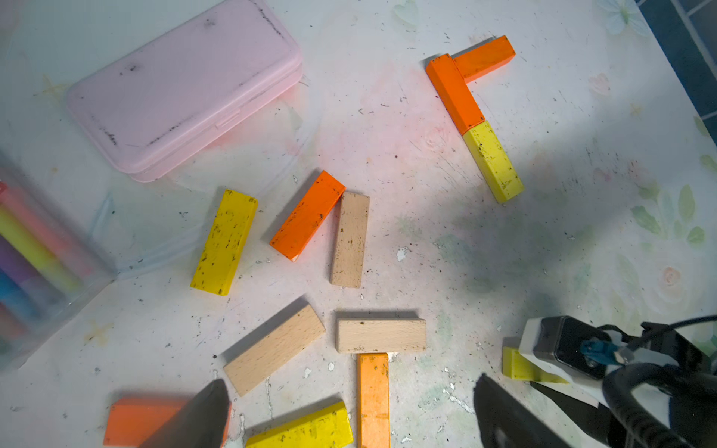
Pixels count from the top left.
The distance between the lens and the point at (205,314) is 9.1 inches.
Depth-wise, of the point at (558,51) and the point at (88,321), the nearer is the point at (88,321).
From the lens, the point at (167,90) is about 8.7 inches away.
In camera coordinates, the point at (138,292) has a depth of 8.8 inches.
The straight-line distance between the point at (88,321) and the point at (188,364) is 3.5 inches.
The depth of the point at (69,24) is 9.5 inches.
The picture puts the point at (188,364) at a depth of 8.8 inches.
